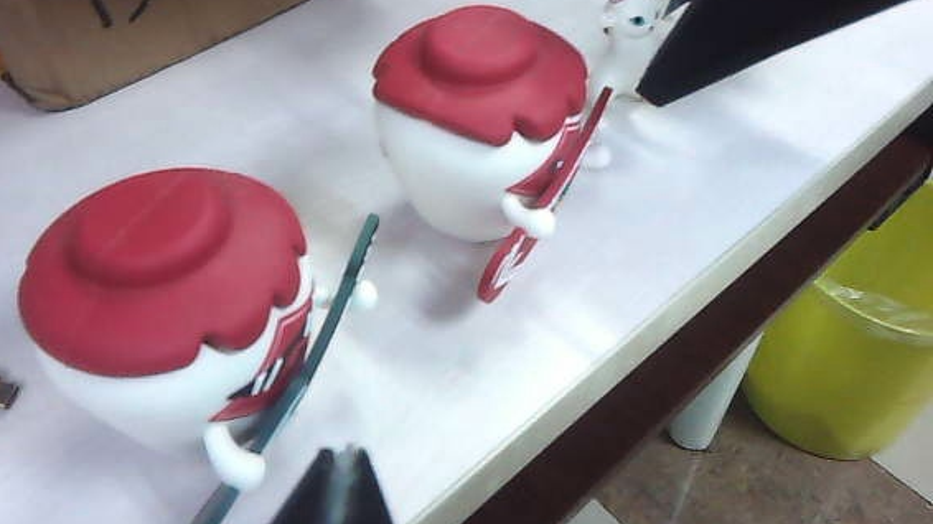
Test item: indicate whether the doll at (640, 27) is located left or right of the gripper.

right

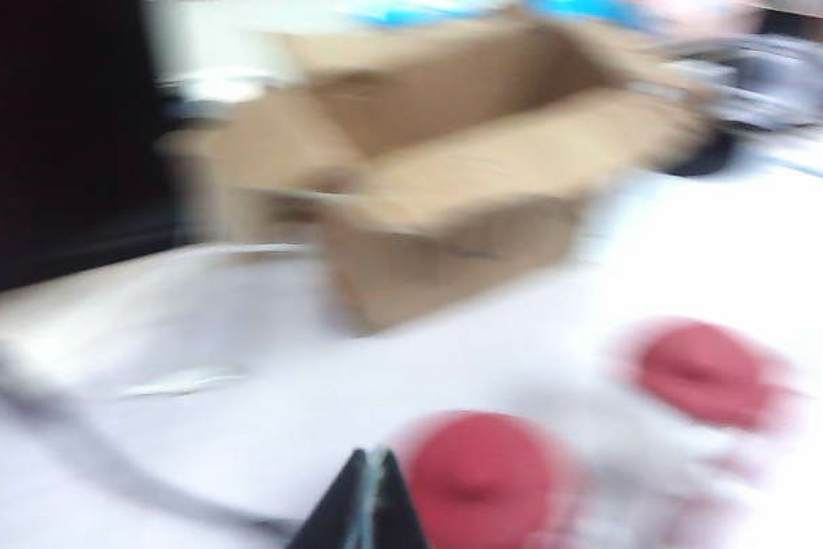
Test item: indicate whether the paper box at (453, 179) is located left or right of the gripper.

right

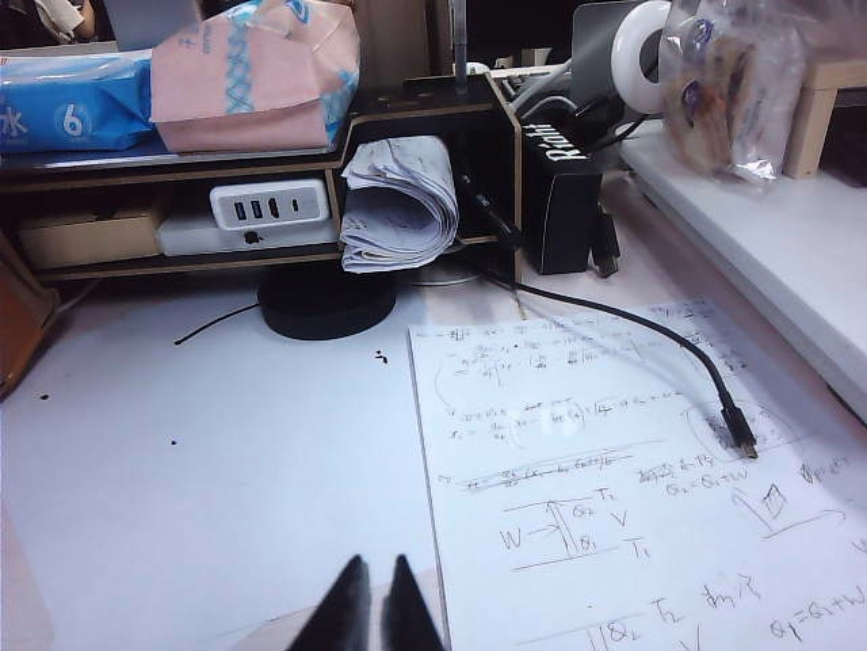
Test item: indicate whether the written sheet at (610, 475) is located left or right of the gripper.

right

